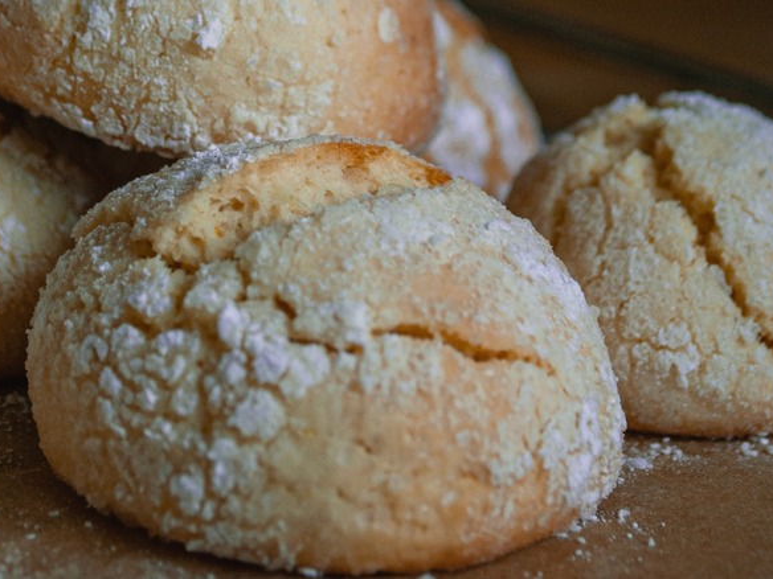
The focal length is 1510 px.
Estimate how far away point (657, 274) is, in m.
0.15
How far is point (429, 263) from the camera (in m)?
0.13
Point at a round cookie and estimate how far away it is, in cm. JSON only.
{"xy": [324, 365], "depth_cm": 12.1}
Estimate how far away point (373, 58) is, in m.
0.15
